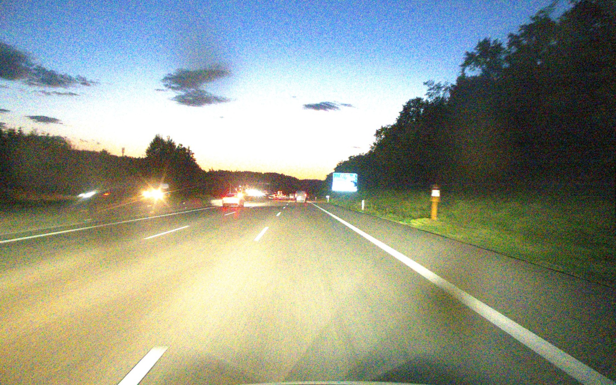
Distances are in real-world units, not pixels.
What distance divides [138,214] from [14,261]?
20.7 m

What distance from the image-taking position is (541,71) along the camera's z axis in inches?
2290

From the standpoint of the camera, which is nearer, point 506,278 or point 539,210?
point 506,278

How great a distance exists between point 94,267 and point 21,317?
417 centimetres

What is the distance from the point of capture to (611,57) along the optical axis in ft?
69.0

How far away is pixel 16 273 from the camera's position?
9.35m

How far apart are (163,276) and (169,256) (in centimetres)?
276

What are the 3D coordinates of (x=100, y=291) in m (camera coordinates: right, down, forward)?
(-3.14, 1.45, 7.67)

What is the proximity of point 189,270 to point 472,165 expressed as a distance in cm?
2720

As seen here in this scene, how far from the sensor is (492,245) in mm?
15909

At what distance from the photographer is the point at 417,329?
5919 millimetres

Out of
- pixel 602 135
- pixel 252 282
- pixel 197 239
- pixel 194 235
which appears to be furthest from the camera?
pixel 602 135

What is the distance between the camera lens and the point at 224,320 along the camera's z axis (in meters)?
6.12

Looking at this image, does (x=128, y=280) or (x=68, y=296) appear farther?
(x=128, y=280)

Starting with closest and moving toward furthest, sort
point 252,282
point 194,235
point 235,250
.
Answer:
point 252,282 < point 235,250 < point 194,235

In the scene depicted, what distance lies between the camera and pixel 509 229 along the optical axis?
18833 mm

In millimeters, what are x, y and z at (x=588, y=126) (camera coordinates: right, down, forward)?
(14297, -3096, 26882)

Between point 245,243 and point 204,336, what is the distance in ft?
32.4

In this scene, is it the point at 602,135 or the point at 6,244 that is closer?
the point at 6,244

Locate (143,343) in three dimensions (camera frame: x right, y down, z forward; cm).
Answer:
(-168, 145, 513)

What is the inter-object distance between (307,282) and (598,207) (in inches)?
523

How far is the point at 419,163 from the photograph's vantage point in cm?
5194

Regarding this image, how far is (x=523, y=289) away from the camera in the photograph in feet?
27.8
